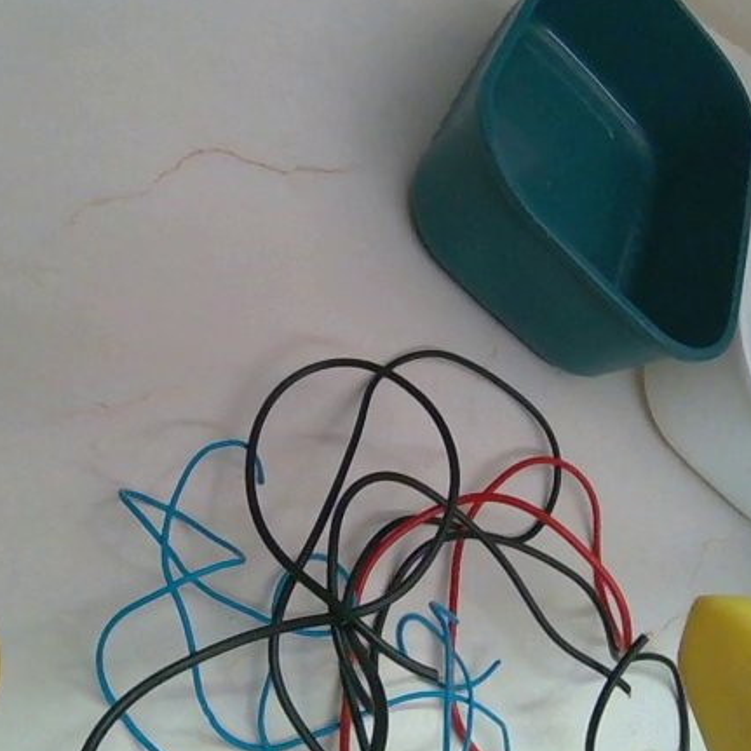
Please say distance from gripper finger tip until the teal tray at <581, 192>. No need to be exact. Write numbers in words.
Thirty-six centimetres.
to reach the faint hairline crack at <202, 152> do the jaws go right?
No.
What forward advance puts the fingertips level with the faint hairline crack at <202, 152>? No need to be exact. Write numbers in words.
Twenty-one centimetres.
